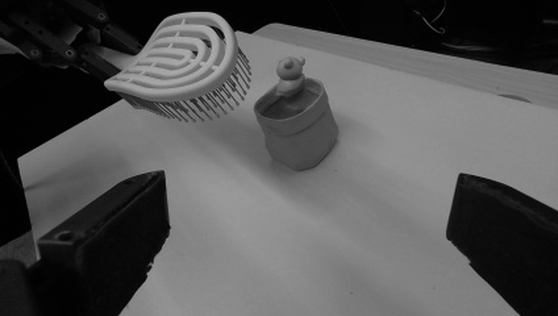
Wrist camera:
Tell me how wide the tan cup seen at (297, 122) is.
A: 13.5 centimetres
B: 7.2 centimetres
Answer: B
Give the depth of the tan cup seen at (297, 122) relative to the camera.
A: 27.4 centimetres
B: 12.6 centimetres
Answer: A
